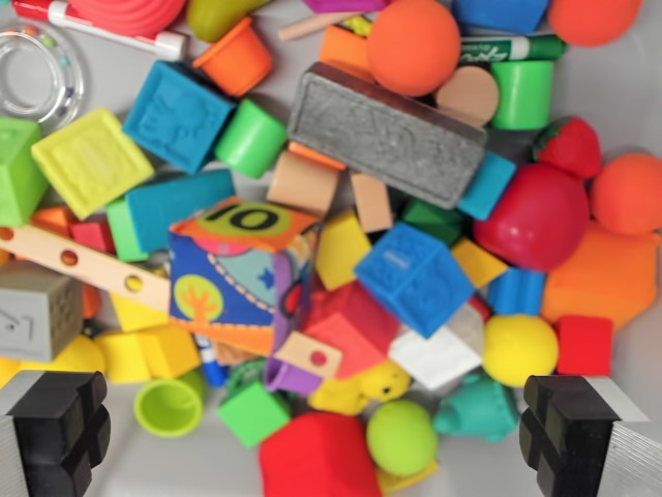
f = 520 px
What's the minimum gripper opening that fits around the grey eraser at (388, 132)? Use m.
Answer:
~0.055 metres
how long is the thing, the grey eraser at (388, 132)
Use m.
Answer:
~0.128 metres
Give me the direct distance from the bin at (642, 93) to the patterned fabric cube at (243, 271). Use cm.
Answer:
~33.3 centimetres
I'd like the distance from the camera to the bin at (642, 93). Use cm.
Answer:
~40.7 centimetres
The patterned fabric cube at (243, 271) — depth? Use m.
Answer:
~0.324 metres
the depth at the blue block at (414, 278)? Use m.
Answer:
~0.354 metres
